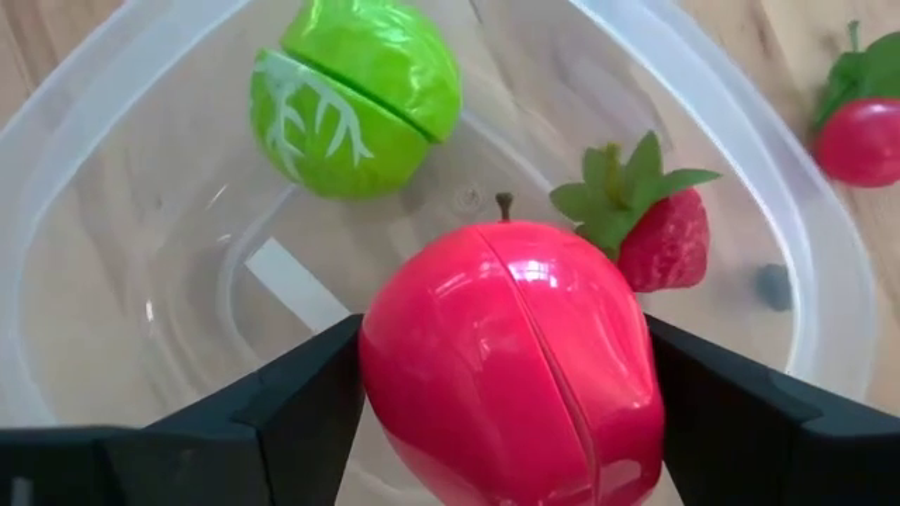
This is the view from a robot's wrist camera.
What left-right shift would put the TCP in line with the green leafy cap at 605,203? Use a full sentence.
Seen from the wrist camera, the green leafy cap at 605,203 is offset from the fingertips by 3.0 cm to the right.
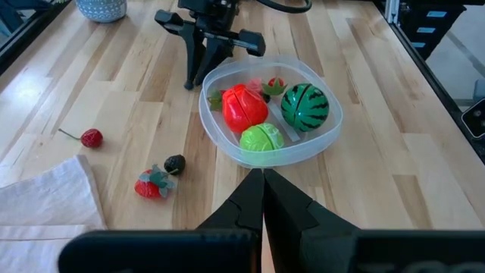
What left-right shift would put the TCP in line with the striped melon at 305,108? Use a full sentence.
Seen from the wrist camera, the striped melon at 305,108 is offset from the fingertips by 6.3 cm to the right.
